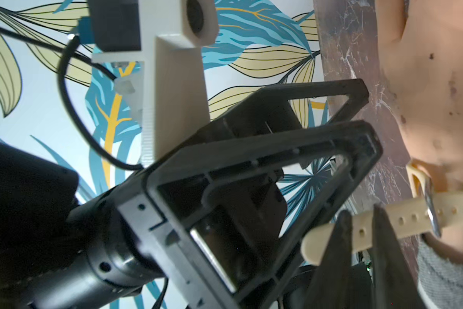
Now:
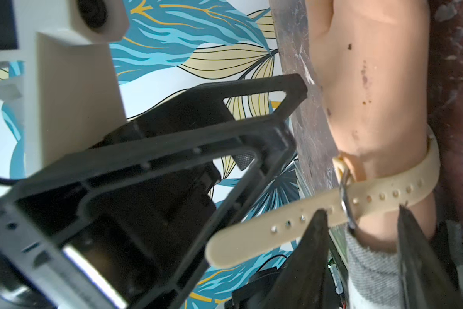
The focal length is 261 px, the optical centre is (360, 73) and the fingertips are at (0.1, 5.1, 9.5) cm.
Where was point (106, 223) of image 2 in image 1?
[219, 212]
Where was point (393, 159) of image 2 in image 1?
out of view
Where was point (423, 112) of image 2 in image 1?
out of view
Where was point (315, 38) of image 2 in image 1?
[385, 45]
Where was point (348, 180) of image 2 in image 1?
[431, 189]
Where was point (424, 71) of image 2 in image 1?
out of view
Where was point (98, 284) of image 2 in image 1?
[215, 267]
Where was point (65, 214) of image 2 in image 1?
[189, 201]
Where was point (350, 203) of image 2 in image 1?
[435, 213]
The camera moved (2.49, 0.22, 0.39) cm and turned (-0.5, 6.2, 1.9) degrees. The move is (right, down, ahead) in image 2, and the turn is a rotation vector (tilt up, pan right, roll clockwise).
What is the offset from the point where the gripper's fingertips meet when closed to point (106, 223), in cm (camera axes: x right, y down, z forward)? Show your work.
Match in image 1: (219, 212)
Lens distortion: small
With the camera's turn undone = (219, 212) rotated by (0.5, -6.2, -1.9) degrees = (186, 224)
Disparity in x = 186 − 106 = 80 px
Pixels from centre = 186 − 360 = -174 px
Depth = (focal length × move right − pixels from centre × move ahead) ÷ disparity = (261 × 2.49 − (-174) × 0.39) ÷ 80 = (649.89 − (-67.86)) ÷ 80 = 717.75 ÷ 80 = 9.0 cm
Right of the camera ≈ -8.8 cm
Down from the camera ≈ 4.8 cm
Offset = (right, down, depth) − fingertips = (-8.8, 4.8, 9.0) − (0.1, 5.1, 9.5) = (-8.9, -0.3, -0.5) cm
Would the fingertips close on that exact spot? no
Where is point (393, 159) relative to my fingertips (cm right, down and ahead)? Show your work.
Match in image 1: out of view, so can't triangulate
Estimated depth ≈ 11.4 cm
Right of the camera ≈ 1.4 cm
Down from the camera ≈ 3.5 cm
Offset = (right, down, depth) − fingertips = (1.4, 3.5, 11.4) − (0.1, 5.1, 9.5) = (1.3, -1.6, 1.9) cm
Would the fingertips close on that exact spot? no
